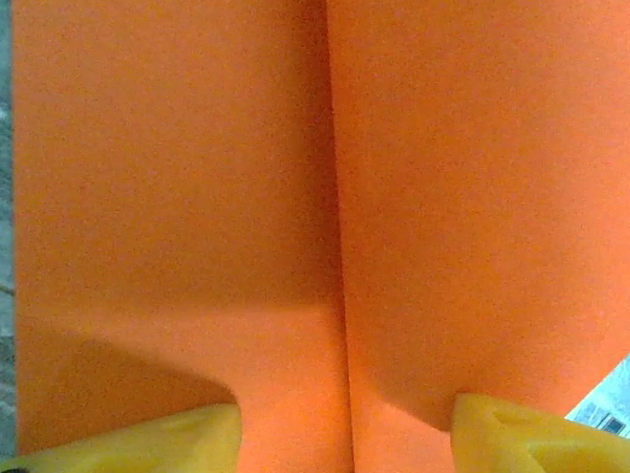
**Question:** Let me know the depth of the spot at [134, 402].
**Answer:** 74 millimetres

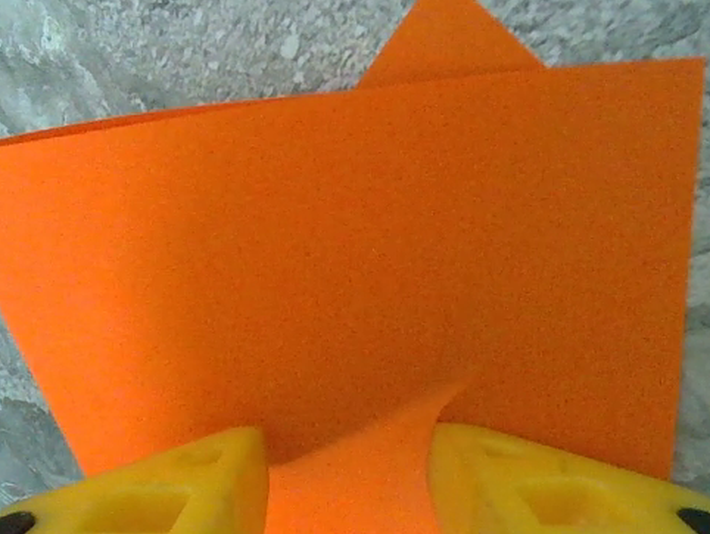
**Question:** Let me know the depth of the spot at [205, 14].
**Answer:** 87 millimetres

